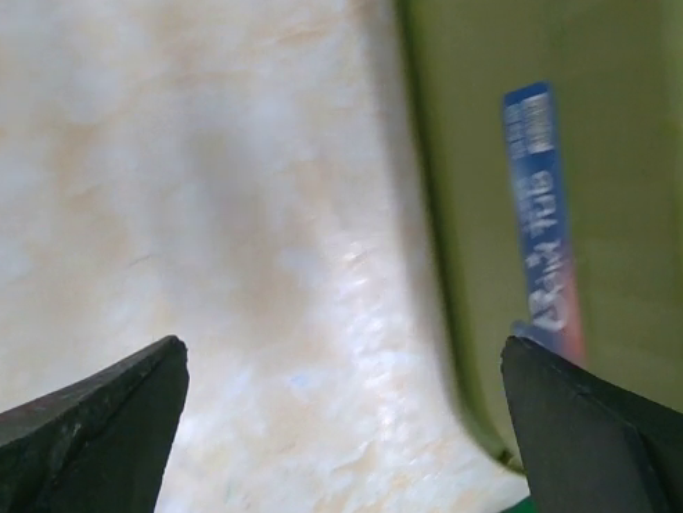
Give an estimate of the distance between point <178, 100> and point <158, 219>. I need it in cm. As the crow flies, point <178, 100> to point <158, 219> is 5 cm.
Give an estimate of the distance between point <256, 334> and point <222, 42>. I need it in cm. As the crow flies, point <256, 334> to point <222, 42> is 13 cm.
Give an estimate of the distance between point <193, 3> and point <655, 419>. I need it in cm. As the crow flies, point <193, 3> to point <655, 419> is 24 cm.
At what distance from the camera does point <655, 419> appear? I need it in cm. The distance between the lens and point <655, 419> is 9 cm.
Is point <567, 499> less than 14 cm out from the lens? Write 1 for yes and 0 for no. 1
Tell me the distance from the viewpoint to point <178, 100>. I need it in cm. Point <178, 100> lies at roughly 24 cm from the camera.
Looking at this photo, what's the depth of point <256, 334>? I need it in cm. The camera sees point <256, 334> at a depth of 26 cm.
